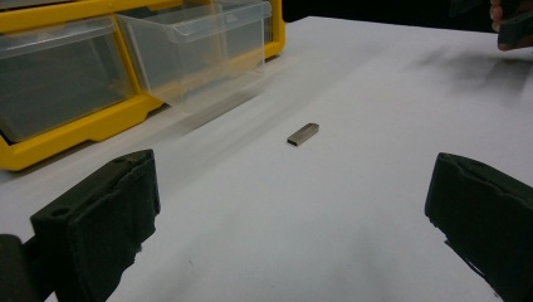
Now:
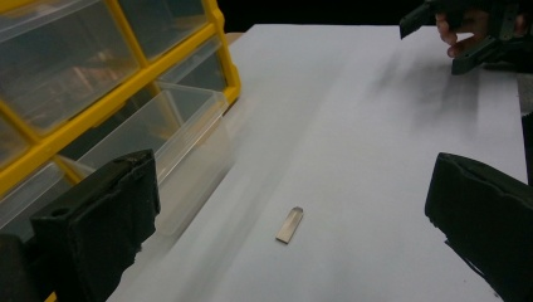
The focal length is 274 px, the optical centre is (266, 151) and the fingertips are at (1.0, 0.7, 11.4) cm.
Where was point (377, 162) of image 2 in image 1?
[403, 110]
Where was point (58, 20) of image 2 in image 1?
out of view
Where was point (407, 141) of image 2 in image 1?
[439, 101]
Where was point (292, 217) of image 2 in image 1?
[307, 129]
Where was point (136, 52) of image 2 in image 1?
out of view
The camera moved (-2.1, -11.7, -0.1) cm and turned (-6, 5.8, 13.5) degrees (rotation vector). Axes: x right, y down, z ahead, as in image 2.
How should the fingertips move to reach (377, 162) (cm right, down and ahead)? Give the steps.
In image 1: (403, 110)
Lens distortion: small
With the camera's turn undone = (403, 110) rotated by (6, -5.8, -13.5) degrees = (357, 55)
Parallax in y = 55 - 162 = -107 px
Pixels from centre = 55 - 151 = -96 px
Depth = (focal length * move down - pixels from centre * move ahead) / parallax = (274 * (-11.7) - (-96) * (-0.1)) / (-107) = (-3205.8 - 9.6) / (-107) = -3215.4 / (-107) = 30.1 cm
Right of the camera = (x - centre x) * depth / focal length = (377 - 266) * 30.1 / 274 = 12.2 cm
Down from the camera = (y - centre y) * depth / focal length = (162 - 151) * 30.1 / 274 = 1.2 cm
From the fingertips = (right, down, depth) - fingertips = (12.2, 1.2, 30.1) - (1.0, 0.7, 11.4) = (11.2, 0.5, 18.7) cm
Would closing now pinch that exact spot? no
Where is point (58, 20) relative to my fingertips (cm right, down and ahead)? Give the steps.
In image 1: out of view, so can't triangulate
Depth by eye ~ 21.5 cm
Right of the camera ~ -16.5 cm
Down from the camera ~ -10.4 cm
From the fingertips = (right, down, depth) - fingertips = (-16.5, -10.4, 21.5) - (1.0, 0.7, 11.4) = (-17.5, -11.1, 10.1) cm
Would closing now pinch that exact spot? no
